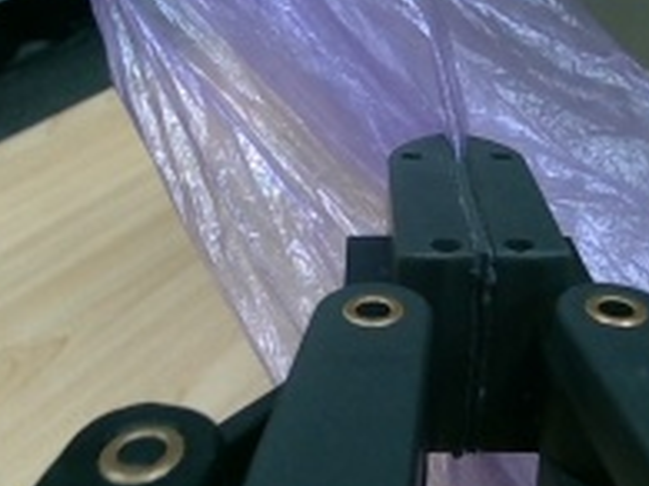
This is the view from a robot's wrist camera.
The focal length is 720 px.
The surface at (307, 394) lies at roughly 2.5 inches from the camera.
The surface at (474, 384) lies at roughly 3.4 inches from the camera.
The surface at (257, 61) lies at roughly 5.3 inches from the camera.
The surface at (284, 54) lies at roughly 5.2 inches from the camera.
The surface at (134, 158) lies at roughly 15.8 inches from the camera.
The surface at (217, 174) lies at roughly 5.4 inches from the camera.
